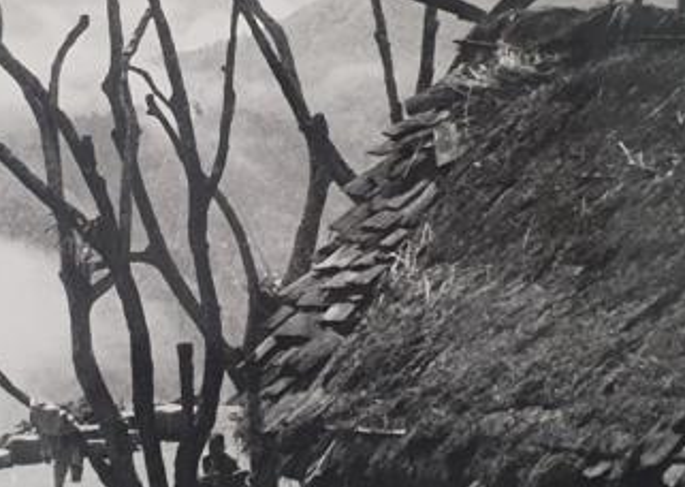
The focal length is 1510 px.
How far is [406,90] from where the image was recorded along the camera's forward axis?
133 feet

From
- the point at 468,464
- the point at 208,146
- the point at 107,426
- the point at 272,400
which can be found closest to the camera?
the point at 468,464

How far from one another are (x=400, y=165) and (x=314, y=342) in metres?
1.69

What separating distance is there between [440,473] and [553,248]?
5.34ft

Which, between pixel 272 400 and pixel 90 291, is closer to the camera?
pixel 272 400

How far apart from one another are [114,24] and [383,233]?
3.07m

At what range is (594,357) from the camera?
315 inches

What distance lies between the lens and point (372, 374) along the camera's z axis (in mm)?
8934

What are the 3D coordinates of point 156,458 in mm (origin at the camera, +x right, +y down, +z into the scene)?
(-1445, 1665, 11878)

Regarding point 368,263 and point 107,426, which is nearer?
point 368,263

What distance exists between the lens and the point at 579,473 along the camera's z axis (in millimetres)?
7534

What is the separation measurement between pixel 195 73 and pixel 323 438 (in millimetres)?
29780

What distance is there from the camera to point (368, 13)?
3747 centimetres

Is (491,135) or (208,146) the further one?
(208,146)

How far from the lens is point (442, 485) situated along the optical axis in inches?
341

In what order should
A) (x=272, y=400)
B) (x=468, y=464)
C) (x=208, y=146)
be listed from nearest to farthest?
(x=468, y=464) → (x=272, y=400) → (x=208, y=146)

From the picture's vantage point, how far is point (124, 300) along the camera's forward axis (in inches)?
454

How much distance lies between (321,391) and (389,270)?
1047 mm

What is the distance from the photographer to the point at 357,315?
9.57 m

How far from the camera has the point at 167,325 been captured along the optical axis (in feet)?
113

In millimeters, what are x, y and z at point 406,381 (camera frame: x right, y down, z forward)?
(369, 789, 8721)

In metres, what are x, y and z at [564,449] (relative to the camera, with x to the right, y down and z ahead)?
(1.11, 1.03, 7.60)

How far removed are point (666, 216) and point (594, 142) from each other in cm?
106
